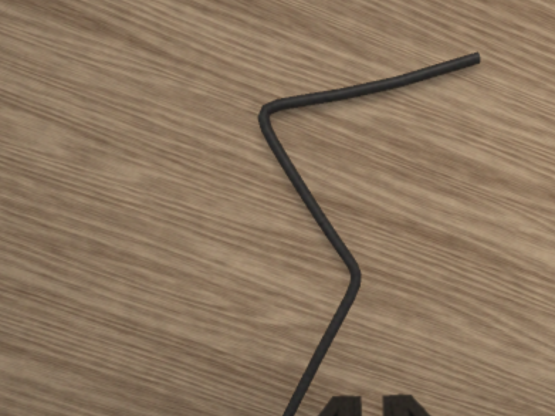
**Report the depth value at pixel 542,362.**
Roughly 0.186 meters.

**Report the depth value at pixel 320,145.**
Roughly 0.191 meters.

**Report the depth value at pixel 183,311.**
Roughly 0.206 meters.

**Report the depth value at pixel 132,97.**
Roughly 0.200 meters.

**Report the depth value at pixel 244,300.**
Roughly 0.202 meters.

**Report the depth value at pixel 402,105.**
Roughly 0.185 meters.

